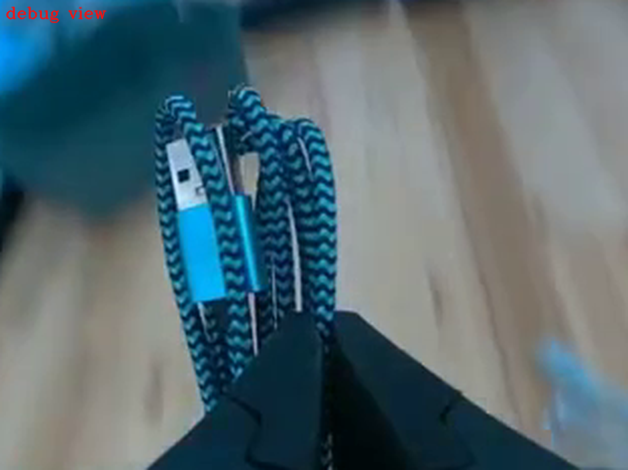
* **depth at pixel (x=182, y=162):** 12 cm
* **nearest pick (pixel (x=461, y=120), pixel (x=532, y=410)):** pixel (x=532, y=410)
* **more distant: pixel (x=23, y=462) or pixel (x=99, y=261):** pixel (x=99, y=261)
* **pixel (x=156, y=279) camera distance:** 41 cm
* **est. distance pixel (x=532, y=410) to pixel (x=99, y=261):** 29 cm
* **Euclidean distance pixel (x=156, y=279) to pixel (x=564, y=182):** 25 cm
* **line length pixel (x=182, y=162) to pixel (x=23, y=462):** 29 cm
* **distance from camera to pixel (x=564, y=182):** 39 cm
